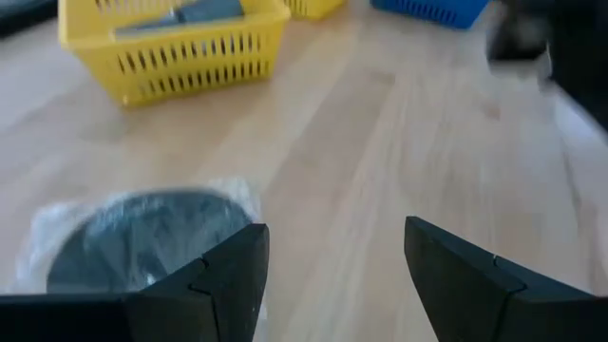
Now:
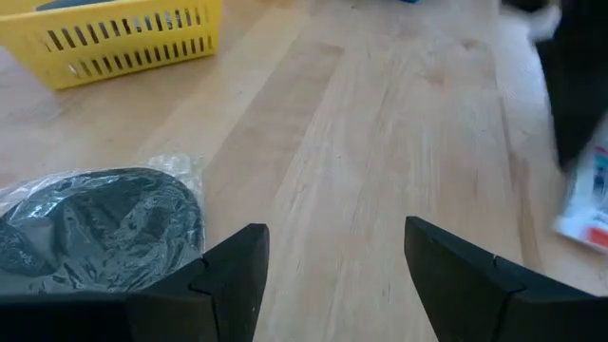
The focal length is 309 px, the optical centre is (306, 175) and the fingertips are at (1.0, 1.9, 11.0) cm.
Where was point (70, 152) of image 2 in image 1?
[137, 169]
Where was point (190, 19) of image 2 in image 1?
[251, 45]
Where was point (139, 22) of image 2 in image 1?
[205, 47]
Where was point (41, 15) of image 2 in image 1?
[123, 43]
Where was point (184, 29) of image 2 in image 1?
[245, 54]
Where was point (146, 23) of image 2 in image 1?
[212, 48]
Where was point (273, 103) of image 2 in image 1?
[326, 129]
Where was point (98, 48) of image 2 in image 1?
[165, 71]
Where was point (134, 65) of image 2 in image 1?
[195, 85]
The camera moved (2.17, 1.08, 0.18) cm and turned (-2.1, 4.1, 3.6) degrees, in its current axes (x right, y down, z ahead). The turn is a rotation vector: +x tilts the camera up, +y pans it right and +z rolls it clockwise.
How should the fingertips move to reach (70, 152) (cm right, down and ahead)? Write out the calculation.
Same point in image 1: (137, 169)
Lens distortion: small
With the camera's turn undone = (137, 169) rotated by (2.1, -4.1, -3.6) degrees = (107, 169)
Shift in x = 107 − 70 = 37 px
Pixels from centre = 107 − 306 = -199 px
Depth = (focal length × move right − pixels from centre × move ahead) / shift = (309 × 2.17 − (-199) × 0.18) / 37 = (670.53 − (-35.82)) / 37 = 706.35 / 37 = 19.1 cm
Right of the camera ≈ -14.8 cm
Down from the camera ≈ -1.4 cm
Offset = (right, down, depth) − fingertips = (-14.8, -1.4, 19.1) − (1.0, 1.9, 11.0) = (-15.8, -3.3, 8.1) cm
Between the fingers? no
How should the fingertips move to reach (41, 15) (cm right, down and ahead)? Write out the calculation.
Same point in image 1: (123, 43)
Lens distortion: small
With the camera's turn undone = (123, 43) rotated by (2.1, -4.1, -3.6) degrees = (79, 36)
Shift in x = 79 − 41 = 38 px
Pixels from centre = 79 − 306 = -227 px
Depth = (focal length × move right − pixels from centre × move ahead) / shift = (309 × 2.17 − (-227) × 0.18) / 38 = (670.53 − (-40.86)) / 38 = 711.39 / 38 = 18.7 cm
Right of the camera ≈ -16.3 cm
Down from the camera ≈ -9.8 cm
Offset = (right, down, depth) − fingertips = (-16.3, -9.8, 18.7) − (1.0, 1.9, 11.0) = (-17.3, -11.7, 7.7) cm
Between the fingers? no
